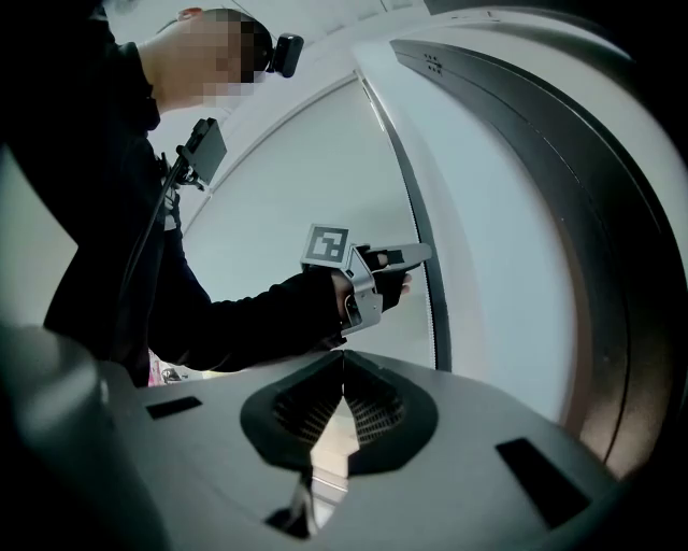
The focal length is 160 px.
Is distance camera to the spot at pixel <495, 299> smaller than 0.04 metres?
nope
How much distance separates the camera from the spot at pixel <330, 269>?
around 220 millimetres
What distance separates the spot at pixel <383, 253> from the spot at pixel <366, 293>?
around 63 millimetres
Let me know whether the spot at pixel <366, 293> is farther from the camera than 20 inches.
nope
